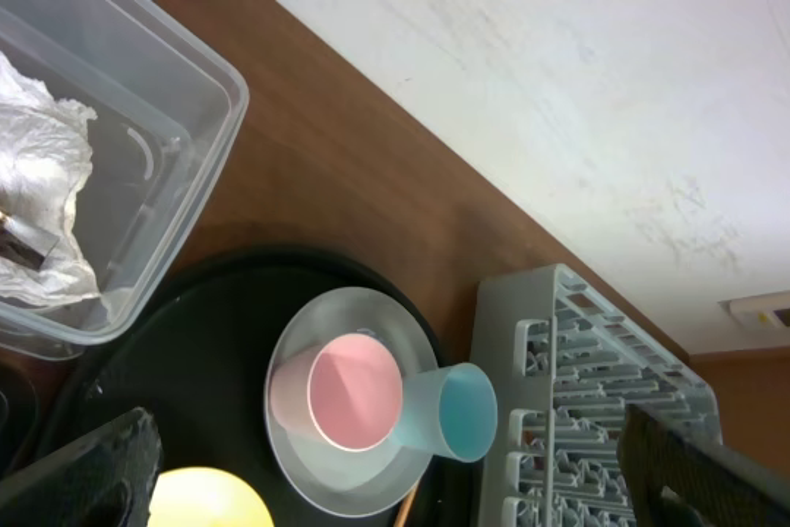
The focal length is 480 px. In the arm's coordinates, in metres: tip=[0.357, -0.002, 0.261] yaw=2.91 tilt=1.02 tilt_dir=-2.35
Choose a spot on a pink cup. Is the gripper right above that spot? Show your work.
Pink cup: at (335, 394)
Where the gripper would land: (99, 433)
Error right in the picture ~ 0.128 m
Error up in the picture ~ 0.028 m
Picture right, in the arm's axes = (cos(yaw), sin(yaw)) = (cos(2.91), sin(2.91)) = (-0.973, 0.230)
Picture up, in the arm's axes = (-sin(yaw), cos(yaw)) = (-0.230, -0.973)
Move = error right * picture right + error up * picture up = 0.128 * (-0.973, 0.230) + 0.028 * (-0.230, -0.973) = (-0.131, 0.002) m
Goal = tip + move = (0.357, -0.002) + (-0.131, 0.002) = (0.226, 0.000) m
Distance to move = sqrt((-0.131)**2 + 0.002**2) = 0.131 m
Lined up (within 0.02 m)? 0.131 >= 0.02, so no
